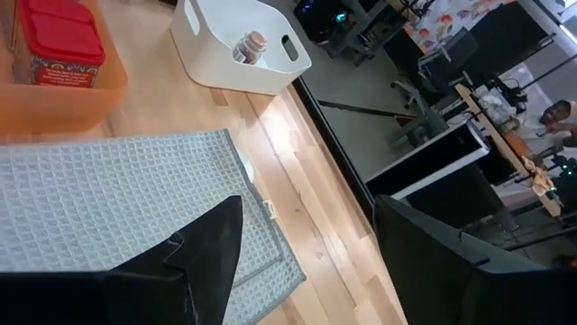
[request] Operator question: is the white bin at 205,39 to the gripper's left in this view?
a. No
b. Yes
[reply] b
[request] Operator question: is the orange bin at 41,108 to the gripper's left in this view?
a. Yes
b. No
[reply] a
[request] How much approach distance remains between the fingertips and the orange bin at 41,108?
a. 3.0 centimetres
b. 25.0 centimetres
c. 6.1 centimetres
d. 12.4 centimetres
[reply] d
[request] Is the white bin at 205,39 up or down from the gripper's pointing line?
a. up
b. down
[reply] a
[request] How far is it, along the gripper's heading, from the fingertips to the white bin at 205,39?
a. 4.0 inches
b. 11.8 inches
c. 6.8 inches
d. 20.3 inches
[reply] b
